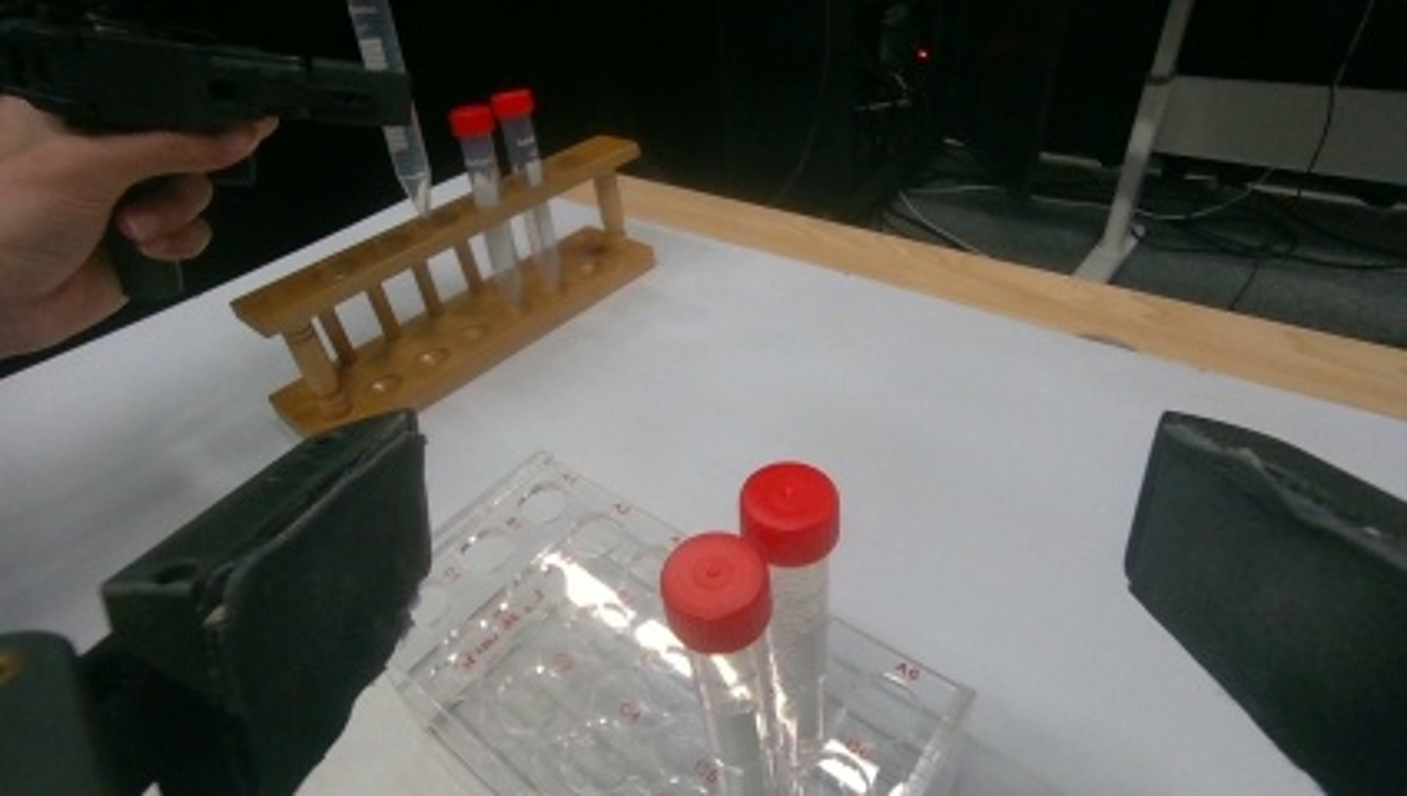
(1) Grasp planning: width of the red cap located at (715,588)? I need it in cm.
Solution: ~2cm
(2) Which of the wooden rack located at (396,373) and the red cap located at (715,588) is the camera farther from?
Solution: the wooden rack
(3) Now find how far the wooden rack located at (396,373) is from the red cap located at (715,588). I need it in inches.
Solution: ~13in
